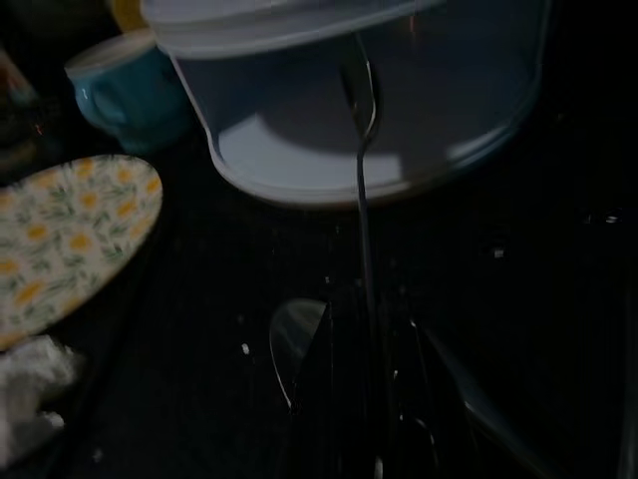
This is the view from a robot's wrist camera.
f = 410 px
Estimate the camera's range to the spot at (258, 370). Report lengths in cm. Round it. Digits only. 17
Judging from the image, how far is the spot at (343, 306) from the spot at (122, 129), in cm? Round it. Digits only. 31
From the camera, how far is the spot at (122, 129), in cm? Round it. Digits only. 33
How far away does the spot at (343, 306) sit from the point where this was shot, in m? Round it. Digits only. 0.09
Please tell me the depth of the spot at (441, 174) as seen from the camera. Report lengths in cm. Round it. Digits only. 22
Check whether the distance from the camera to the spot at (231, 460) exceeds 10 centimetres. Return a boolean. true
